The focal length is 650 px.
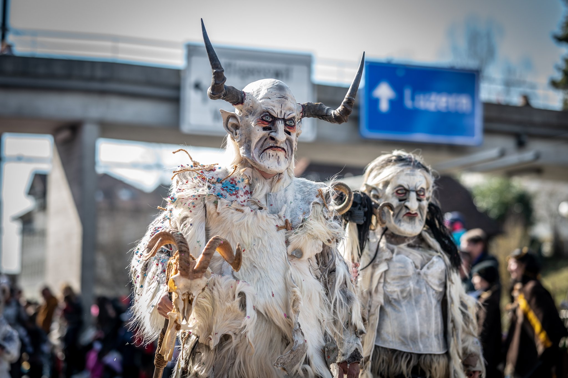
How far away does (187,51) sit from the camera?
38.5ft

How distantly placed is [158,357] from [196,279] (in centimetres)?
53

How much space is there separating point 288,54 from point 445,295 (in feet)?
27.4

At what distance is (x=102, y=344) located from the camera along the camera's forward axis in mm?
8648

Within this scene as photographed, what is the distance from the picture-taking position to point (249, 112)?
151 inches

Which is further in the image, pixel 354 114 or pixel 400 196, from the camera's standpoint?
pixel 354 114

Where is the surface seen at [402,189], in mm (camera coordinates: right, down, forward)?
(871, 0, 4832)

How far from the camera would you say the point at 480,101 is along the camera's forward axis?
46.5ft

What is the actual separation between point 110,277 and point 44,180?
9999 millimetres

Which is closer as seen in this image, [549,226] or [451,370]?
[451,370]

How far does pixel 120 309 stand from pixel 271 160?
575 centimetres

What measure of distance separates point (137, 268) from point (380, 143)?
10622 millimetres

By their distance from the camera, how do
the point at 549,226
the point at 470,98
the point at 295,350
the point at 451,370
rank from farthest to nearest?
the point at 549,226 → the point at 470,98 → the point at 451,370 → the point at 295,350

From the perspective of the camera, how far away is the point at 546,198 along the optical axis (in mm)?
31281

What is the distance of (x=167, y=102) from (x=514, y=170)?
8.43 meters

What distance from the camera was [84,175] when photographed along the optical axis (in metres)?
11.9

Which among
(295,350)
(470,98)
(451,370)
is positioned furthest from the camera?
(470,98)

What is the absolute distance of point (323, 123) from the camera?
43.4ft

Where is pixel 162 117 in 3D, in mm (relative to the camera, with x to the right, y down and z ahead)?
(-2242, -1331, 12133)

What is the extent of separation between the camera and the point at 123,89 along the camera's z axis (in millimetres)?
11797

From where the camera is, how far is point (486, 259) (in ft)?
22.7

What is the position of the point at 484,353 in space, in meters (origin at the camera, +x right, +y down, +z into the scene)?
(1.88, 1.55, 6.16)

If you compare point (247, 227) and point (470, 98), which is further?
point (470, 98)
